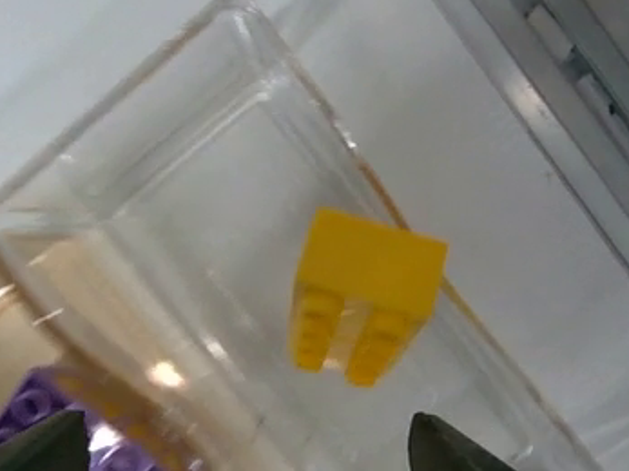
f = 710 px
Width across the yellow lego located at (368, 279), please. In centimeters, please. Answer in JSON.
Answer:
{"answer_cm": 2.9}
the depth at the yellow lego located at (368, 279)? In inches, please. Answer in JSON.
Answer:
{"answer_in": 6.3}
